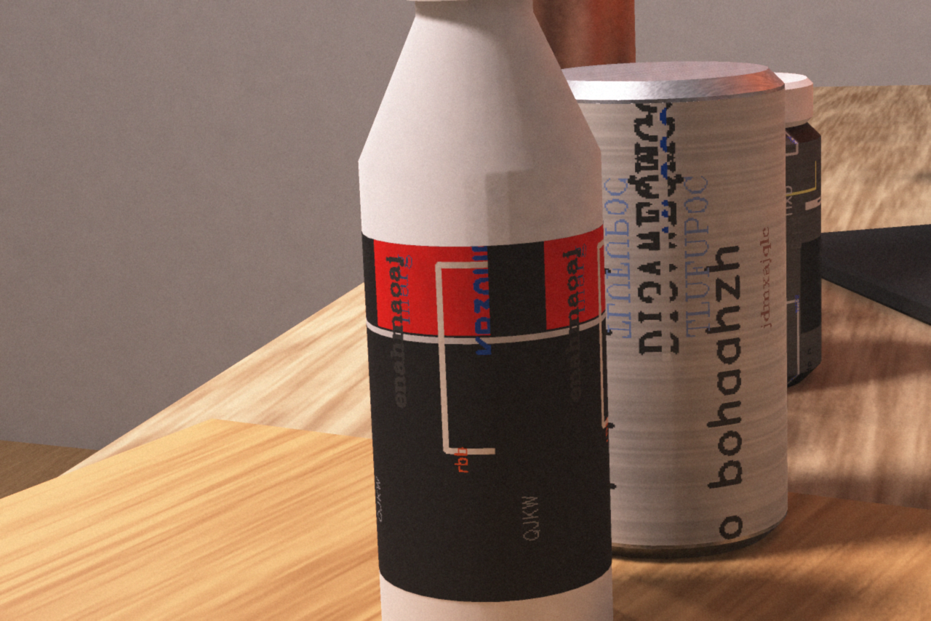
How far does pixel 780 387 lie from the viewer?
1.644 ft

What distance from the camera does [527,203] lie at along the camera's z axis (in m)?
0.41

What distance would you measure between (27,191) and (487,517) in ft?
11.50

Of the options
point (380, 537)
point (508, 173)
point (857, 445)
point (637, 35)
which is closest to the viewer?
point (508, 173)

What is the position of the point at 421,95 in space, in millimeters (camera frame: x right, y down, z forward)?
(-9, -46, 416)

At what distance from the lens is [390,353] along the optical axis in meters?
0.43

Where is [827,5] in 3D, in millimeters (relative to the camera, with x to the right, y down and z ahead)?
(568, -479, 3046)

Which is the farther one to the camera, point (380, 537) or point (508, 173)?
point (380, 537)

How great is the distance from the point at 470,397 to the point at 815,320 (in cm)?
27.6

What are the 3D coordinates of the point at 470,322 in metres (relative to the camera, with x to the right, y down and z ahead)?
(0.001, 0.003, 0.415)

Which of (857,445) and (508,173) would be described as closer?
(508,173)

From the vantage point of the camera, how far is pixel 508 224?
0.41m

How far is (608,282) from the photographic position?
1.579ft

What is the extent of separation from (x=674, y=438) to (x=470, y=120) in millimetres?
116

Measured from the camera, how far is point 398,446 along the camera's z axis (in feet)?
1.41

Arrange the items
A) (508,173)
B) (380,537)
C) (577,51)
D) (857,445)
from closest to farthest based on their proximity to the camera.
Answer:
(508,173) < (380,537) < (857,445) < (577,51)

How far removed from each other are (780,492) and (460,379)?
12.6cm

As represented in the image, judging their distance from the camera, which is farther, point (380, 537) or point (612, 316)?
point (612, 316)

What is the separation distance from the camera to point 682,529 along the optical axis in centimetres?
49.0

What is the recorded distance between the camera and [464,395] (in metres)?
0.42

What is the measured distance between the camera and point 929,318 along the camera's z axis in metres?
0.75

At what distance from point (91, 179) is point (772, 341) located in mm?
3348

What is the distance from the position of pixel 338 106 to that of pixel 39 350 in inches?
34.22
